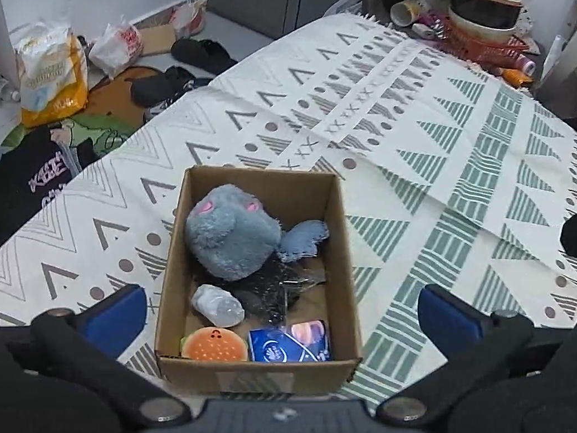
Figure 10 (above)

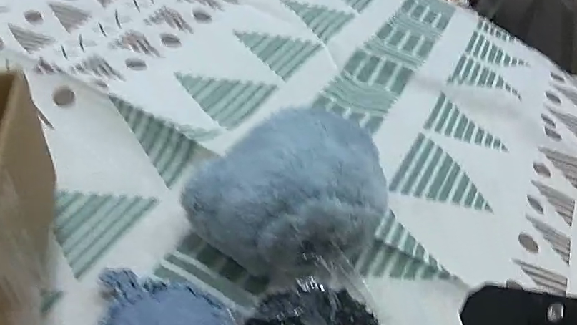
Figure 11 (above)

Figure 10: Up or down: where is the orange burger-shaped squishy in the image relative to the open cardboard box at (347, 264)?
Down.

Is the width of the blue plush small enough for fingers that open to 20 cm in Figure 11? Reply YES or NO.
YES.

